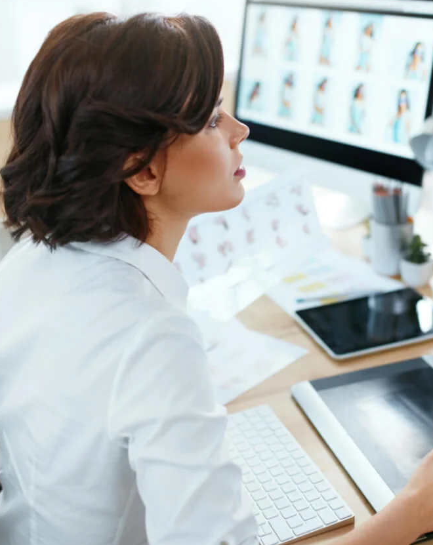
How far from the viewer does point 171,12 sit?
0.66m

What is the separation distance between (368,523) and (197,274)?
2.02 ft

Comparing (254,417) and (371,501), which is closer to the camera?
(371,501)

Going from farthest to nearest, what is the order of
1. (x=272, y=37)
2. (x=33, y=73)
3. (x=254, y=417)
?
(x=272, y=37)
(x=254, y=417)
(x=33, y=73)

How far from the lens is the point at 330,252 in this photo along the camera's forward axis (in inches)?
52.8

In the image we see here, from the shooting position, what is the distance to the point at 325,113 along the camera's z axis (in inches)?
51.8

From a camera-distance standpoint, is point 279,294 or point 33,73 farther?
point 279,294

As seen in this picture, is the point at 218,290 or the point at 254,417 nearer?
the point at 254,417

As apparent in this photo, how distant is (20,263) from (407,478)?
0.52 m

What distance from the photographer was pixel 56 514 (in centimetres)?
65

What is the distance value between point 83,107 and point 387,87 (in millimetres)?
794

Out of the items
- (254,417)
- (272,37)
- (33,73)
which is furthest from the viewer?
(272,37)

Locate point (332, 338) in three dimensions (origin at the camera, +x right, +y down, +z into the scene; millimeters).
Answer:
(194, 111, 1022)

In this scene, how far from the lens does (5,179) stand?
715 mm

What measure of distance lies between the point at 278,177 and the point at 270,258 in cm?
18

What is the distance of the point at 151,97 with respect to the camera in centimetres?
59

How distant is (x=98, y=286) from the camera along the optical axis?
619mm

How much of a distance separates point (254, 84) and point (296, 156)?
21 centimetres

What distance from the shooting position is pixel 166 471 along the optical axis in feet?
1.77

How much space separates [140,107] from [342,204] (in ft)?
3.49

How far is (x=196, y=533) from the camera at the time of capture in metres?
0.55

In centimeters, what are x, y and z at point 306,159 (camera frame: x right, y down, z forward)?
(20, -26, 140)

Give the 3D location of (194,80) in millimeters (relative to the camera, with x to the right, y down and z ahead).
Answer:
(-22, -191, 612)
